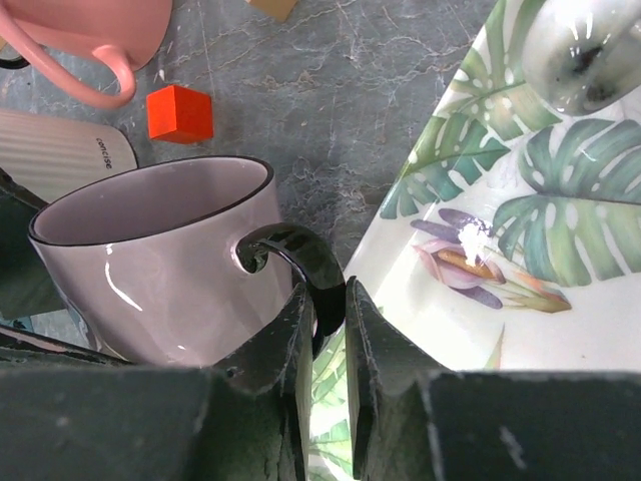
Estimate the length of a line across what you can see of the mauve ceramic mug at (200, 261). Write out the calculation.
Actual size ≈ 9.3 cm
Endpoints: (53, 279), (328, 246)
Size in the image = √((328 - 53)² + (279 - 246)²) = 277 px
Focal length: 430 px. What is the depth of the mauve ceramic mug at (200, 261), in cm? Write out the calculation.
Depth = focal length · actual size / size in the image = 430 · 9.3 / 277 = 14.4 cm
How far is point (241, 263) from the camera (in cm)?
15.1
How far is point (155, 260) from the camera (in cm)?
13.6
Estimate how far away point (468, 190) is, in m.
0.164
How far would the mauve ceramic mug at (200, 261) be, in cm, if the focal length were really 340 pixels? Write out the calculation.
Depth = focal length · actual size / size in the image = 340 · 9.3 / 277 = 11.4 cm
